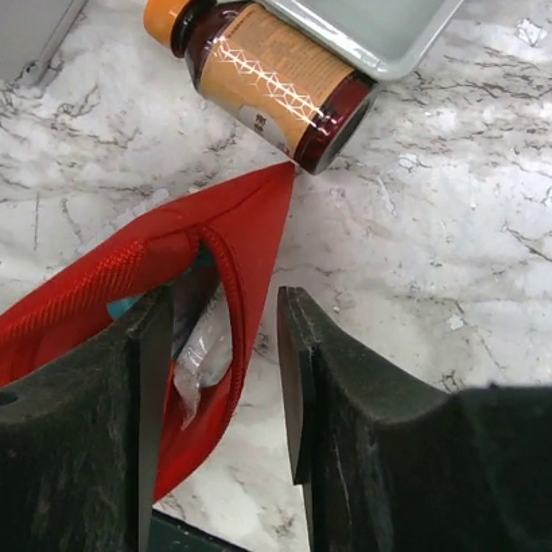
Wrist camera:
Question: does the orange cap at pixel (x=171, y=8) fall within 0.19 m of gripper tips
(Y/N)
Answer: Y

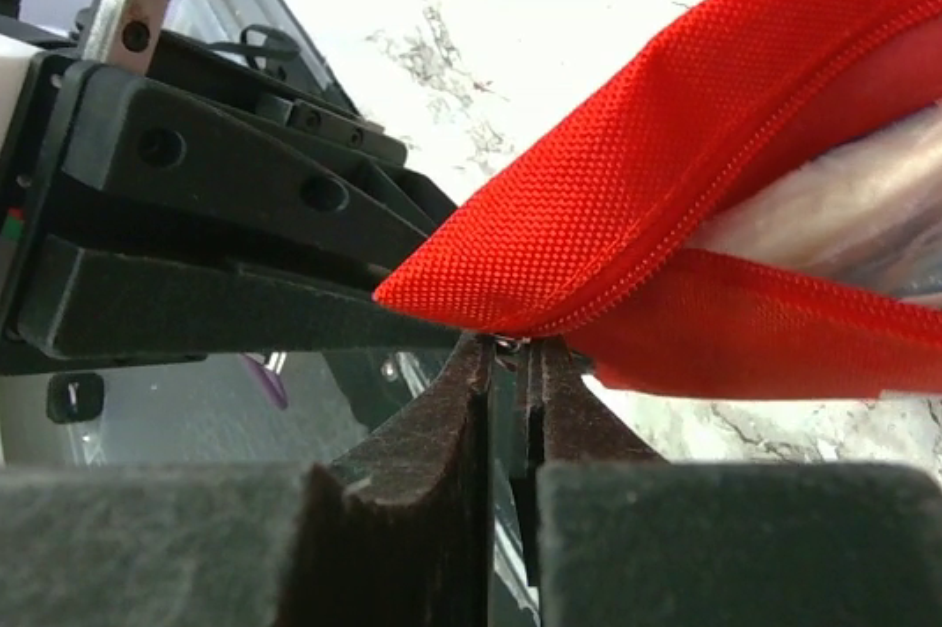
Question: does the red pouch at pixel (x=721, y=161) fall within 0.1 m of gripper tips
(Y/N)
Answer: Y

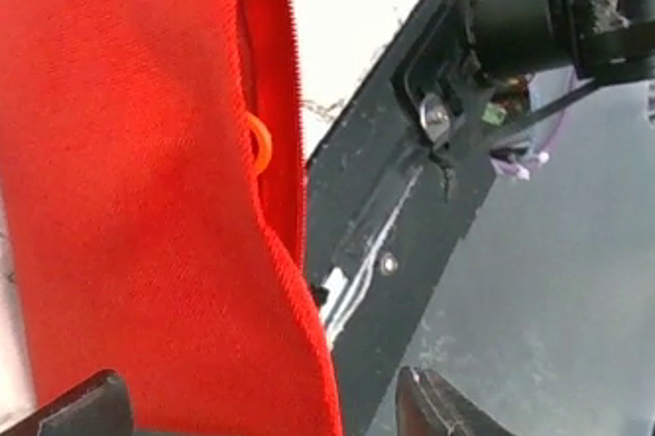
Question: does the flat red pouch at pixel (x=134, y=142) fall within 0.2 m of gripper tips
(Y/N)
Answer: Y

